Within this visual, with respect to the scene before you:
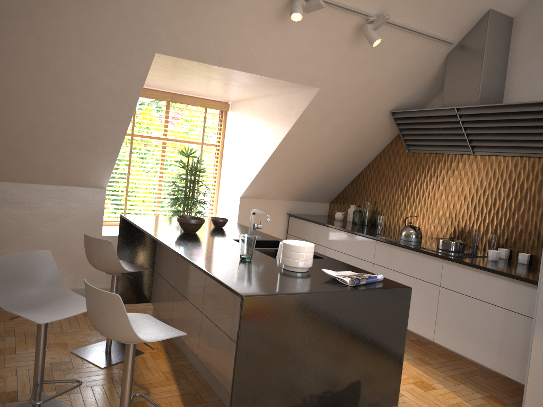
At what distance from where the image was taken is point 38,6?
2.88 metres

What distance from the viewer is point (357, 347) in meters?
2.32

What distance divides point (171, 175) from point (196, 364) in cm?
267

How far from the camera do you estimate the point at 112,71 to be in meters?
3.42

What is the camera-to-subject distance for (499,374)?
3.78 m

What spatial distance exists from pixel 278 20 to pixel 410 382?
281 cm

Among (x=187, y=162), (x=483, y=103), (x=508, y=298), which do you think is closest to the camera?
(x=508, y=298)

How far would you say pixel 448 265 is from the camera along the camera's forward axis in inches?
141

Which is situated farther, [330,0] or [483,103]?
[483,103]

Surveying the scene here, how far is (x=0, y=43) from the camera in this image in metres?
3.03

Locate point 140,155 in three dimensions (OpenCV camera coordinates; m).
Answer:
(-1.48, -0.32, 5.30)

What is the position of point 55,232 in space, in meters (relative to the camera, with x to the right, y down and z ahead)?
(-2.02, 0.46, 4.39)

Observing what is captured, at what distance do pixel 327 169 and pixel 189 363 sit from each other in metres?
2.66

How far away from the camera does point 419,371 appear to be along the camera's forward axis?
368 cm

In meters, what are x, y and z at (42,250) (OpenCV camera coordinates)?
(-1.29, 0.38, 2.63)

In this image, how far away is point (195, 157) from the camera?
5128mm

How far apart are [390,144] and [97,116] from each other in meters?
2.98

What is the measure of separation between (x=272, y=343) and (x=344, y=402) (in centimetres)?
57

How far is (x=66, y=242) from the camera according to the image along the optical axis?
4448 millimetres

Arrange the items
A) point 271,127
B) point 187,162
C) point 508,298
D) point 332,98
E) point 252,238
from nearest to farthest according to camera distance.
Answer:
point 252,238 < point 508,298 < point 332,98 < point 271,127 < point 187,162

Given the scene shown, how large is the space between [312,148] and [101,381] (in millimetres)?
2881

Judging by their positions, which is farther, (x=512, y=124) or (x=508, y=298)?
(x=512, y=124)
